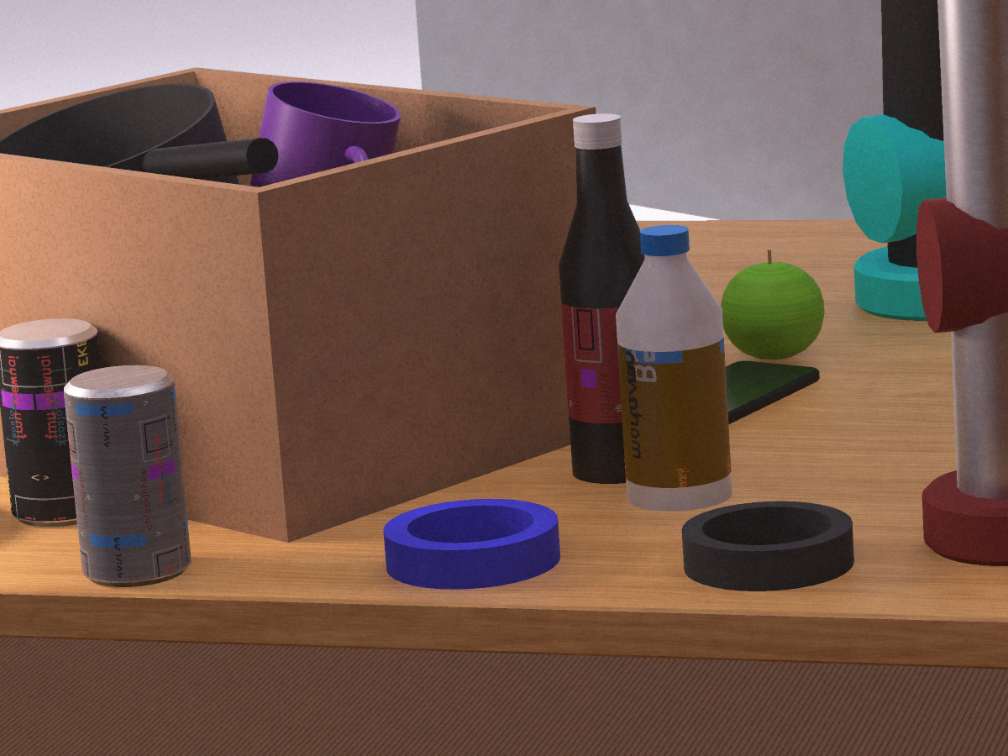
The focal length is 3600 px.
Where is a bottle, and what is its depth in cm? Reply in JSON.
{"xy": [673, 381], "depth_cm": 220.4}
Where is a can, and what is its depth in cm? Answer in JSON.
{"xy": [128, 475], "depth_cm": 212.8}
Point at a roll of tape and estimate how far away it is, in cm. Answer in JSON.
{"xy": [471, 543], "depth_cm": 210.4}
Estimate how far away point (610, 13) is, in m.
7.50
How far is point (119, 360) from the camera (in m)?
2.29
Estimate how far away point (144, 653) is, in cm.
488.9
